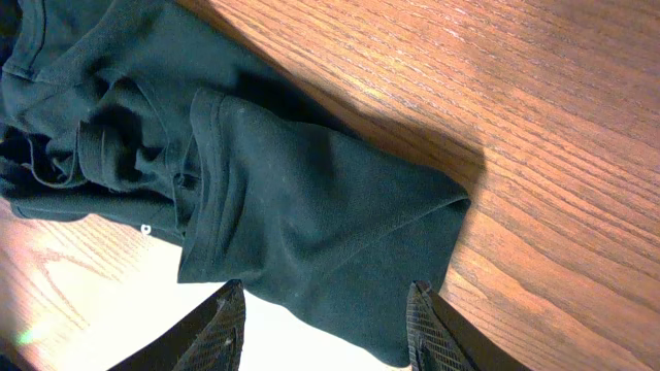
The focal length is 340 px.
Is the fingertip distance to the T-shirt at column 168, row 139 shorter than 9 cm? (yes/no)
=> No.
